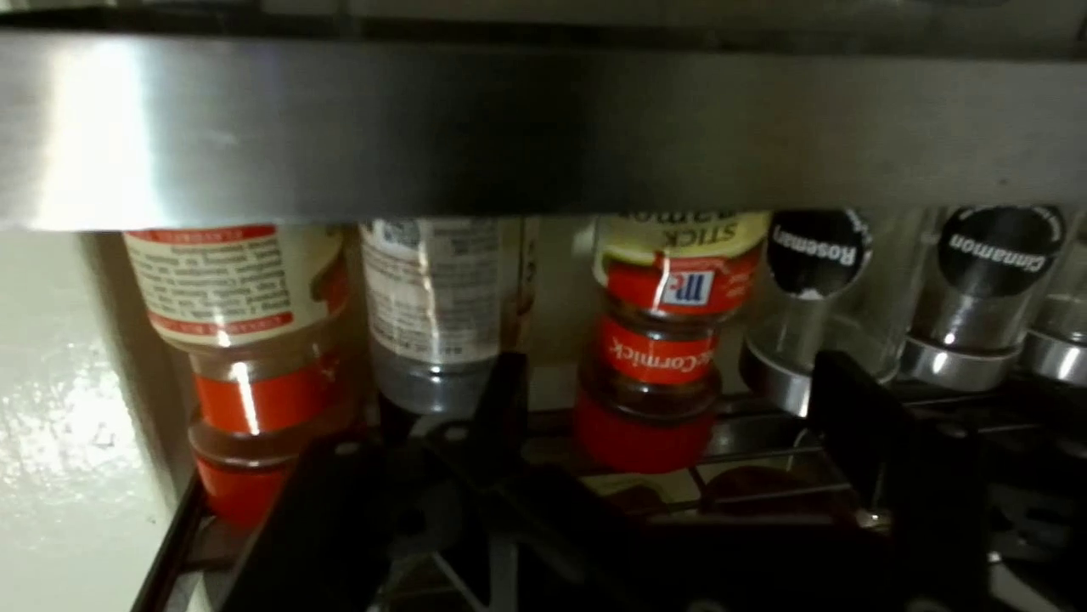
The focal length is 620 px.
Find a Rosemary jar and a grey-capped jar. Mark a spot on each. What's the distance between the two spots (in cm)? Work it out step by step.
Rosemary jar: pixel (819, 280), depth ≈ 16.2 cm
Grey-capped jar: pixel (437, 340), depth ≈ 14.3 cm
Difference across the image ≈ 9.7 cm
Depth difference = 16.2 − 14.3 = 1.9 cm
Straight-line distance = √(difference across the image² + depth difference²) = √(9.7² + 1.9²) = 9.9 cm
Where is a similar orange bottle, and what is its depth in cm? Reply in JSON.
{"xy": [256, 399], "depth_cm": 14.6}
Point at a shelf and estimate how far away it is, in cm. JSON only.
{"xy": [543, 137], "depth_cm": 8.9}
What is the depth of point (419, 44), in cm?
8.1
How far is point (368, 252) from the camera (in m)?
0.14
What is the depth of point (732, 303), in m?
0.14
